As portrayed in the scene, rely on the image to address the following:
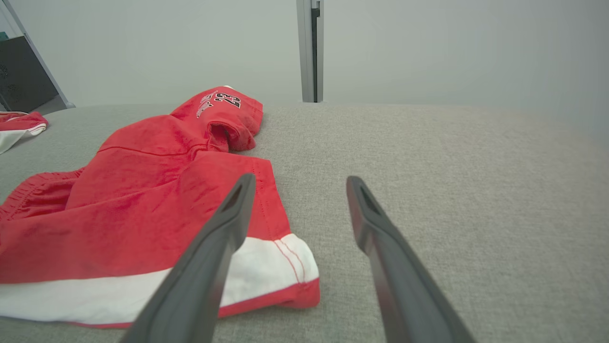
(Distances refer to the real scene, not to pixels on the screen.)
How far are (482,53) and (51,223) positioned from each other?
0.795 metres

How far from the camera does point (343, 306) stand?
145 mm

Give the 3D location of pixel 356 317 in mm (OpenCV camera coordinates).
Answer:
(33, 90, 140)

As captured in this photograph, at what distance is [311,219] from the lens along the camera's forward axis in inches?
7.63

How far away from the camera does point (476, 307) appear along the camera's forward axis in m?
0.137

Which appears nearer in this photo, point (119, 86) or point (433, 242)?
point (433, 242)

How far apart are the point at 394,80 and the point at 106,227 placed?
0.670m

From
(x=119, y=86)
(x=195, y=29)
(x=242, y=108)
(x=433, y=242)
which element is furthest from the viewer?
(x=119, y=86)

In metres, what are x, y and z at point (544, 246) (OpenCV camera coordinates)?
(0.181, 0.058, 0.163)

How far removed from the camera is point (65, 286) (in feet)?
0.538

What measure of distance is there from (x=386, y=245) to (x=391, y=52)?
2.102 feet

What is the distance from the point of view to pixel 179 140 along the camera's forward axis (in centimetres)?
22.7

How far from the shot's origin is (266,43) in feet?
2.050

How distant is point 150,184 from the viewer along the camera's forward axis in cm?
19.5

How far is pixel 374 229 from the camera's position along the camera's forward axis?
0.079 metres

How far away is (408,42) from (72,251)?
2.292 feet

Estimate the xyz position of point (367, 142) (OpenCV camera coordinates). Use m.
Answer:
(0.078, -0.032, 0.280)

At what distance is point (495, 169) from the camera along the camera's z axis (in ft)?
0.764

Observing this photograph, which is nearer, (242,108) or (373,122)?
(242,108)

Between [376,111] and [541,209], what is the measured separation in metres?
0.236

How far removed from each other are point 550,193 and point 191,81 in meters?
0.845

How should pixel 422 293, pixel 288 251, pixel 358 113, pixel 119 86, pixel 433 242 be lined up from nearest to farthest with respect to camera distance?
pixel 422 293
pixel 288 251
pixel 433 242
pixel 358 113
pixel 119 86
